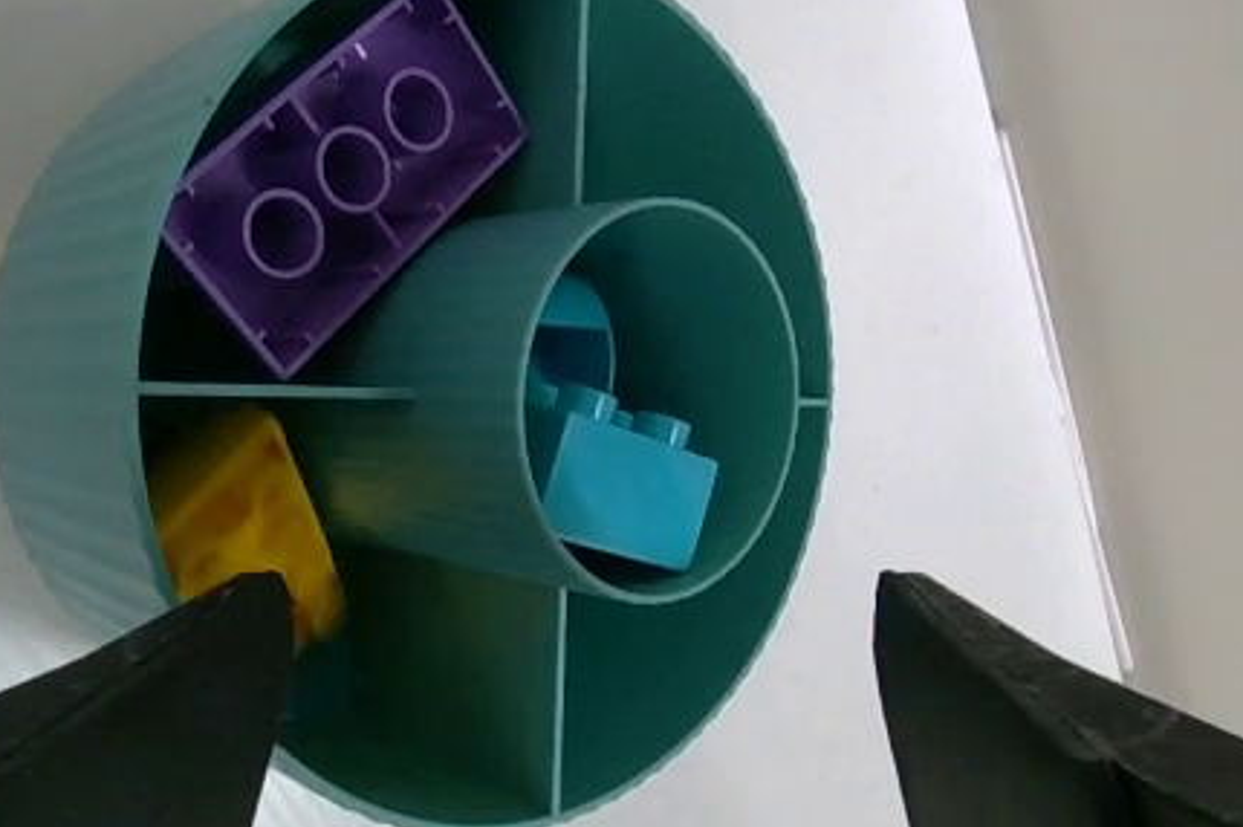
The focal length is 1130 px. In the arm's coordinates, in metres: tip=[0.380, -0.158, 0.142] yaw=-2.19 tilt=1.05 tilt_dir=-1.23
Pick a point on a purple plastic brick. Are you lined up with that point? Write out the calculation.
Purple plastic brick: pixel (293, 224)
Where the gripper would land if lowered straight down: (326, 545)
Gap right in the image ≈ -0.011 m
Gap up in the image ≈ 0.052 m
Image right, in the arm's axes = (cos(yaw), sin(yaw)) = (cos(-2.19), sin(-2.19)) = (-0.580, -0.814)
Image up, in the arm's axes = (-sin(yaw), cos(yaw)) = (0.814, -0.580)
Move = gap right * image right + gap up * image up = -0.011 * (-0.580, -0.814) + 0.052 * (0.814, -0.580) = (0.049, -0.021) m
Goal = tip + move = (0.380, -0.158) + (0.049, -0.021) = (0.429, -0.179) m
Distance to move = sqrt(0.049^2 + (-0.021)^2) = 0.053 m
Lined up (within 0.02 m)? 0.053 >= 0.02, so no
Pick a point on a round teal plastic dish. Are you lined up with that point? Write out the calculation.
Round teal plastic dish: pixel (504, 686)
Where the gripper would land if lowered straight down: (326, 545)
Gap right in the image ≈ 0.027 m
Gap up in the image ≈ -0.027 m
Image right, in the arm's axes = (cos(yaw), sin(yaw)) = (cos(-2.19), sin(-2.19)) = (-0.580, -0.814)
Image up, in the arm's axes = (-sin(yaw), cos(yaw)) = (0.814, -0.580)
Move = gap right * image right + gap up * image up = 0.027 * (-0.580, -0.814) + (-0.027) * (0.814, -0.580) = (-0.038, -0.006) m
Goal = tip + move = (0.380, -0.158) + (-0.038, -0.006) = (0.342, -0.164) m
Distance to move = sqrt((-0.038)^2 + (-0.006)^2) = 0.038 m
Lined up (within 0.02 m)? 0.038 >= 0.02, so no
